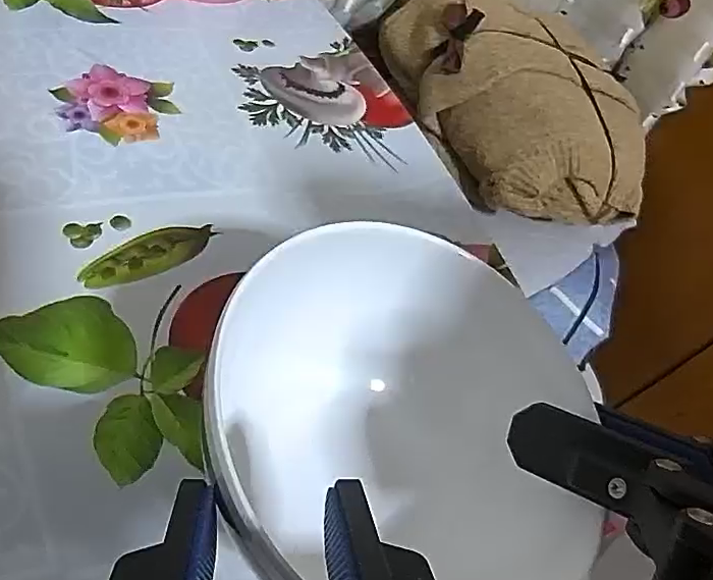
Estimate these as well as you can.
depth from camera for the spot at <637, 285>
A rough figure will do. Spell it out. Ninety-two centimetres
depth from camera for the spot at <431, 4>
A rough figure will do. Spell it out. Fifty-five centimetres
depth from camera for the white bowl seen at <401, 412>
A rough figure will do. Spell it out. Eighteen centimetres
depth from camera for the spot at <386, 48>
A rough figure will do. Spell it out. Fifty-nine centimetres
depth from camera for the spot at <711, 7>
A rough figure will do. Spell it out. Sixty-two centimetres
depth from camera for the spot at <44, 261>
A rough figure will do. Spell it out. Twenty centimetres
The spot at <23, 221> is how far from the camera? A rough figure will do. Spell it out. Twenty centimetres
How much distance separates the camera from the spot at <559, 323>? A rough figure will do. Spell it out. Sixty-three centimetres
